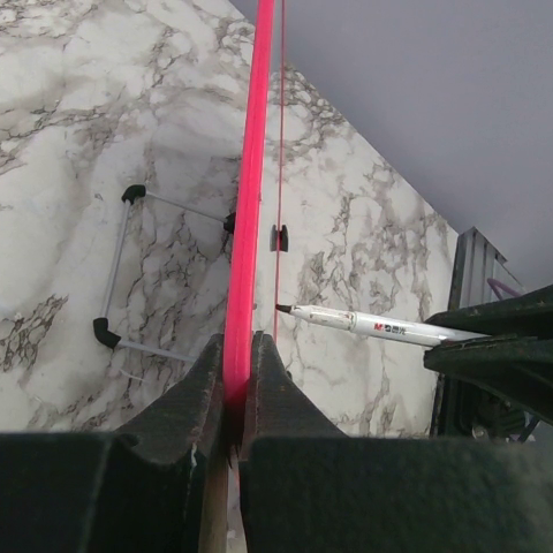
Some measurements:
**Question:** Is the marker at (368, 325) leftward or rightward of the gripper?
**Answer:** right

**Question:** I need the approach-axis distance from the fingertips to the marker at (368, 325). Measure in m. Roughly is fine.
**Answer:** 0.05 meters

